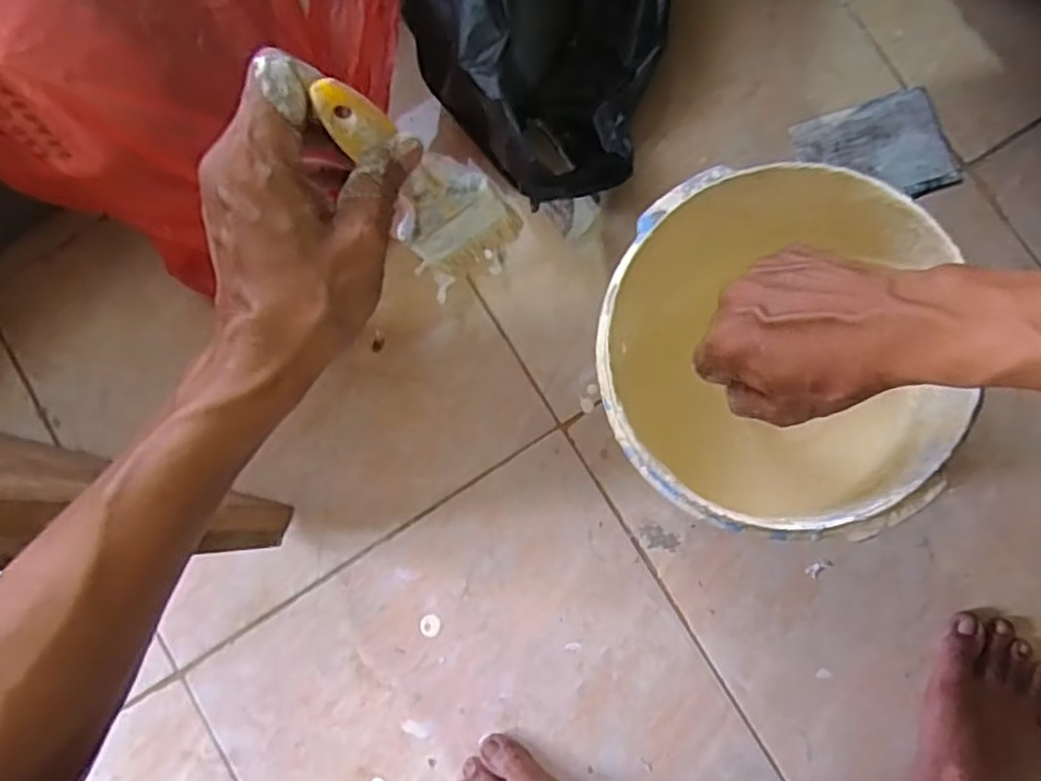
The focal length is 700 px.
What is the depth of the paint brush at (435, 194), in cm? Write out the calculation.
Opposite edges: (308, 90), (498, 255)
Physical span parallel to the image plane ≈ 13.9 cm
Apparent span = sqrt((498 - 308)^2 + (255 - 90)^2) = 252 px
Distance = focal length * physical span / apparent span = 700 * 13.9 / 252 = 38.6 cm
